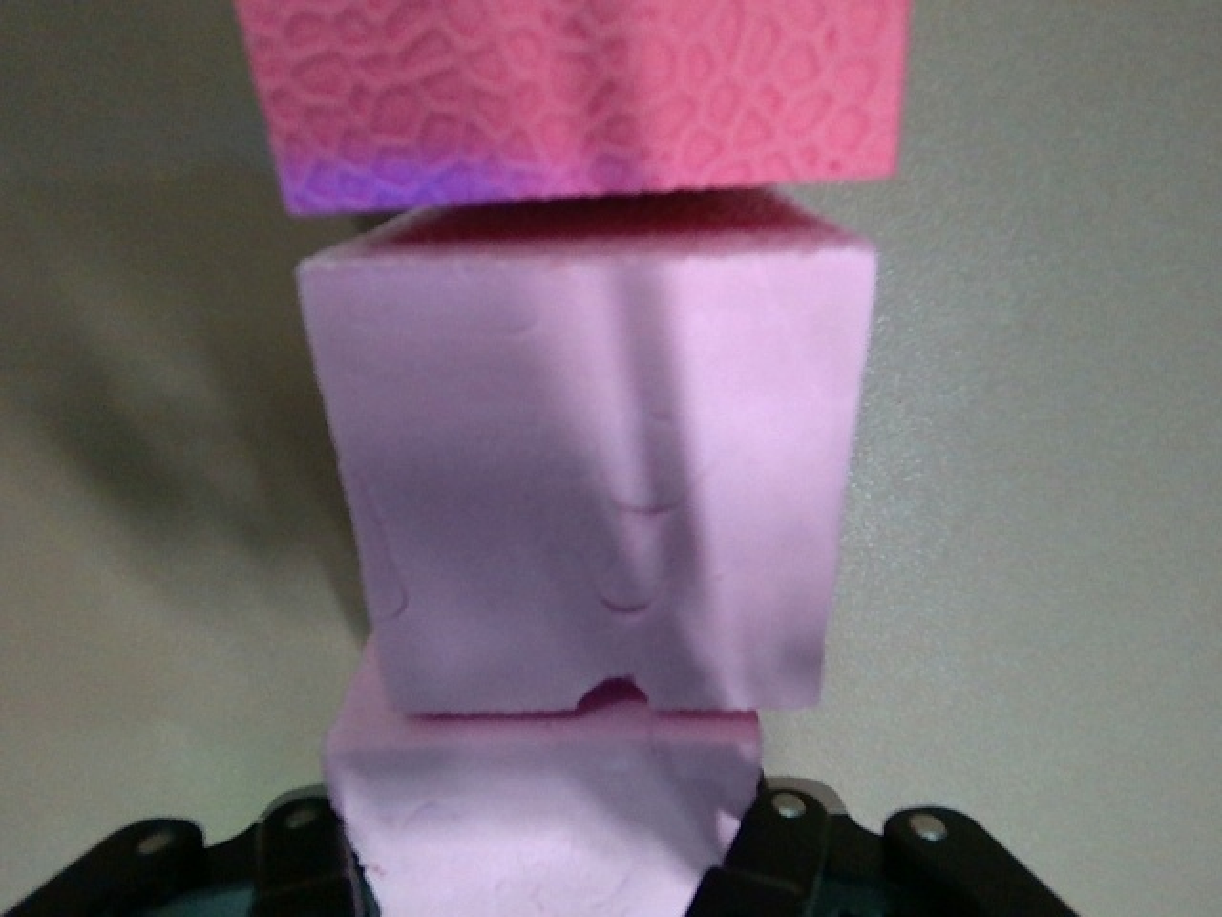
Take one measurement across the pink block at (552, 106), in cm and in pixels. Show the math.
Actual span ≈ 5.8 cm
Endpoints: (264, 106), (900, 106)
Apparent span = 900 - 264 = 636 px
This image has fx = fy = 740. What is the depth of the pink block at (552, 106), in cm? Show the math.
Depth = focal length × actual span / apparent span = 740 × 5.8 / 636 = 6.7 cm
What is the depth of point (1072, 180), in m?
0.126
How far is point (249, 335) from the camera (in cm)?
13.9
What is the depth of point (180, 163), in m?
0.126
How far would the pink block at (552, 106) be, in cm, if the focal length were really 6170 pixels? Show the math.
Depth = focal length × actual span / apparent span = 6170 × 5.8 / 636 = 56.3 cm
